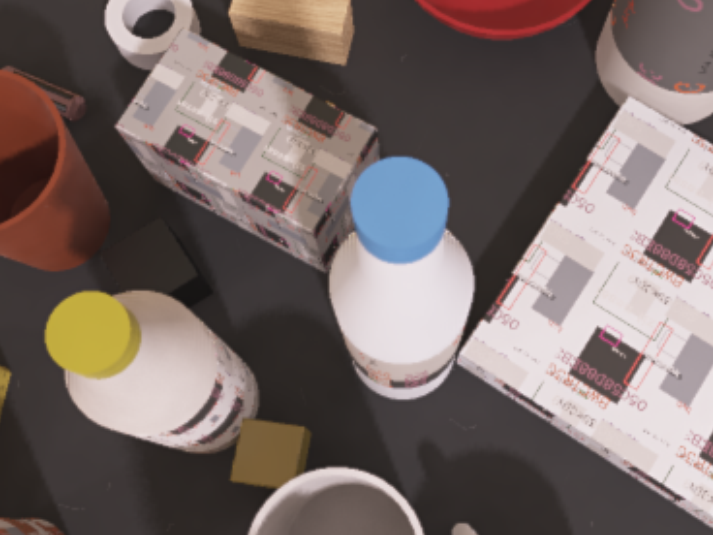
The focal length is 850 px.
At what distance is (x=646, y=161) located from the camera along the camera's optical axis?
477 mm

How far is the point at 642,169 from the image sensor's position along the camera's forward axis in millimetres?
476

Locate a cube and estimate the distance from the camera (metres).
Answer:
(270, 452), 0.440 metres

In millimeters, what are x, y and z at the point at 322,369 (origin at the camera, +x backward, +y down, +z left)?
(-485, 58, 19)

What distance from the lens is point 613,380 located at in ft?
1.453

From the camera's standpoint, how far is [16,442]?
0.483 metres

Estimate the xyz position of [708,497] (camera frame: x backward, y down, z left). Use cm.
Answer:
(-42.3, 11.8, -18.2)

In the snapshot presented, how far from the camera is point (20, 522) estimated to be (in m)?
0.432

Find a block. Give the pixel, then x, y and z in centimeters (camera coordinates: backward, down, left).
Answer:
[291, 20], at (-50.7, -14.2, 3.7)

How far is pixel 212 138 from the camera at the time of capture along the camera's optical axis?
447 millimetres

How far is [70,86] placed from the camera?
54.4 cm

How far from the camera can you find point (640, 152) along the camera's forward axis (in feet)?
1.570
